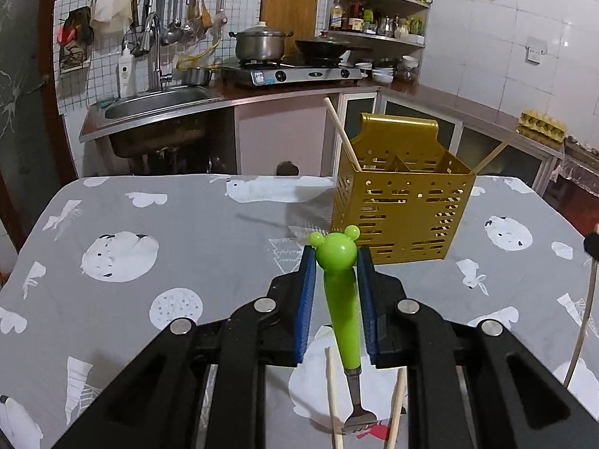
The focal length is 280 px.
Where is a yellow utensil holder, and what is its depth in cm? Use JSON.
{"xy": [406, 203], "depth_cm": 29.1}
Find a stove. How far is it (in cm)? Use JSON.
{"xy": [252, 74], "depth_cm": 104.7}
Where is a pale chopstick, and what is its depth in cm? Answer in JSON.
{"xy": [329, 350], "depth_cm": 22.4}
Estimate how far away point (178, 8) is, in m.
1.001
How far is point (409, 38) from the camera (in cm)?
171.6
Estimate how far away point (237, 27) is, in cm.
132.0
